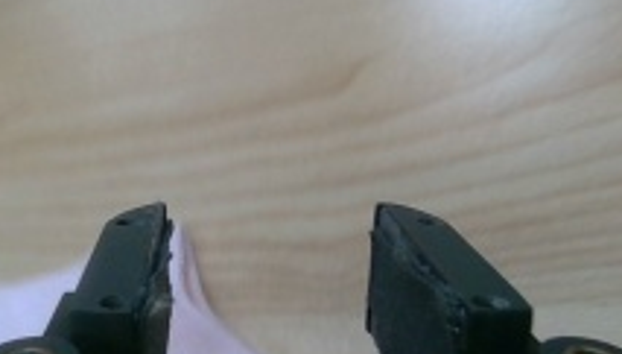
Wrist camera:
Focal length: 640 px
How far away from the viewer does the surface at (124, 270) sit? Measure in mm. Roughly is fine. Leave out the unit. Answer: 74
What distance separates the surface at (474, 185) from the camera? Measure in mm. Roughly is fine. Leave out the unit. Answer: 160
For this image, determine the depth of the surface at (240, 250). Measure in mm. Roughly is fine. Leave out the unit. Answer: 163
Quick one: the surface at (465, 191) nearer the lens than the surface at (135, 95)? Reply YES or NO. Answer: YES.
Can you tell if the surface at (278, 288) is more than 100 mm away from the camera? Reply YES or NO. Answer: YES.
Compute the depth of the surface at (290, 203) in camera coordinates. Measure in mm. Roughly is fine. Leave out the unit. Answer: 169
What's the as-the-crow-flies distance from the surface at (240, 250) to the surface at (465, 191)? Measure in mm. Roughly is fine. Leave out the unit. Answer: 57
